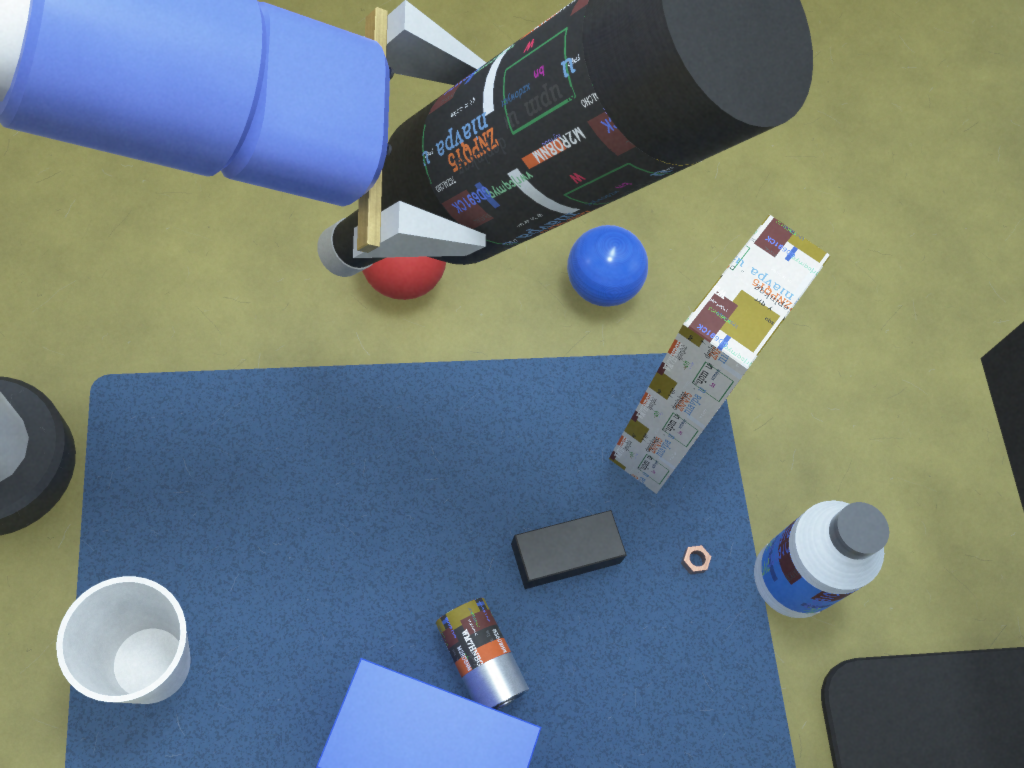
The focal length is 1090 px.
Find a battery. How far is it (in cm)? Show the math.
Pixel: (482, 654)
Endpoints: (457, 607), (506, 705)
Size in pixels = sqrt((506 - 457)^2 + (705 - 607)^2) = 110 px
True size: about 6.3 cm
Distance = focal length * true size / size in pixels = 1090 * 6.3 / 110 = 62.4 cm
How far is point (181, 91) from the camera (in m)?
0.381
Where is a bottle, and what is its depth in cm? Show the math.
Pixel: (590, 115)
Endpoints: (550, 17), (630, 193)
Size in pixels = sqrt((630 - 550)^2 + (193 - 17)^2) = 193 px
True size: about 7.3 cm
Distance = focal length * true size / size in pixels = 1090 * 7.3 / 193 = 41.2 cm
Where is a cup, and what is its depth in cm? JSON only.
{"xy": [125, 642], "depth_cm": 64.4}
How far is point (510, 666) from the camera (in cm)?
63.9
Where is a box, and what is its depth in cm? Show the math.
Pixel: (568, 549)
Endpoints: (517, 562), (619, 535)
Size in pixels = sqrt((619 - 517)^2 + (562 - 535)^2) = 106 px
True size: about 6.8 cm
Distance = focal length * true size / size in pixels = 1090 * 6.8 / 106 = 69.9 cm
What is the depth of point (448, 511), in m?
0.704
